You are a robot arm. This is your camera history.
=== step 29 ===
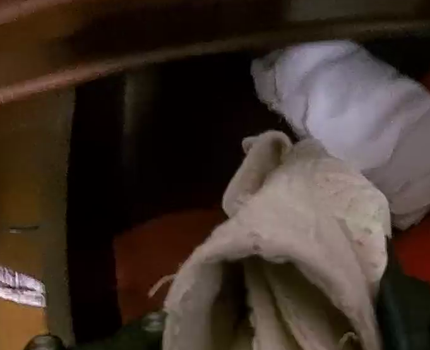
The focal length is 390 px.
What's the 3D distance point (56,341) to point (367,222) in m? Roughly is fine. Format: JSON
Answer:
{"estimate_m": 0.08}
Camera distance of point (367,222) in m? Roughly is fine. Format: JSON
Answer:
{"estimate_m": 0.10}
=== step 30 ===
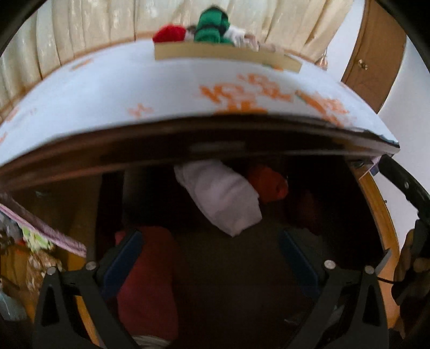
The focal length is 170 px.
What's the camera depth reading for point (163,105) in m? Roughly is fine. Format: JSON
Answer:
{"estimate_m": 0.12}
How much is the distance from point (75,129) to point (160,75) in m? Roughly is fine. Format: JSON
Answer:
{"estimate_m": 0.12}
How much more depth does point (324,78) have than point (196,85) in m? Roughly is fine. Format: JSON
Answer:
{"estimate_m": 0.19}
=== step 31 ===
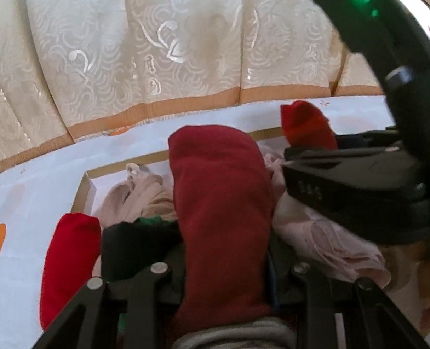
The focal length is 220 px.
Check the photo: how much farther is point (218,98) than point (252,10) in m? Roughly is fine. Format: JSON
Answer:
{"estimate_m": 0.11}
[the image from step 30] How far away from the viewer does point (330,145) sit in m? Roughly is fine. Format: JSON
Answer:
{"estimate_m": 0.17}
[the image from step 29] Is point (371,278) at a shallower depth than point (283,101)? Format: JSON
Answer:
{"estimate": true}
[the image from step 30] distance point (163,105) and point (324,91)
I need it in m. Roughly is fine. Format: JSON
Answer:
{"estimate_m": 0.31}
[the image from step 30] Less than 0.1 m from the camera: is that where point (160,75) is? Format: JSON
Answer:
{"estimate": false}
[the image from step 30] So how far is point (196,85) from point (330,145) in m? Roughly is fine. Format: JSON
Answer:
{"estimate_m": 0.19}
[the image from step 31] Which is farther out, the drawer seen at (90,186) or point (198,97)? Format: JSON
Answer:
{"estimate": "point (198,97)"}
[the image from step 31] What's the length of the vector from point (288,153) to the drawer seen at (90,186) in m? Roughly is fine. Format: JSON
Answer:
{"estimate_m": 0.23}
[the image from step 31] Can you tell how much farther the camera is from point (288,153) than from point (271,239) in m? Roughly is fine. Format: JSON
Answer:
{"estimate_m": 0.07}
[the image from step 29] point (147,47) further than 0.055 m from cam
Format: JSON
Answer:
{"estimate": true}
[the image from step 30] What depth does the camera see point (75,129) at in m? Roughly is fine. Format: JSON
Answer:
{"estimate_m": 0.10}
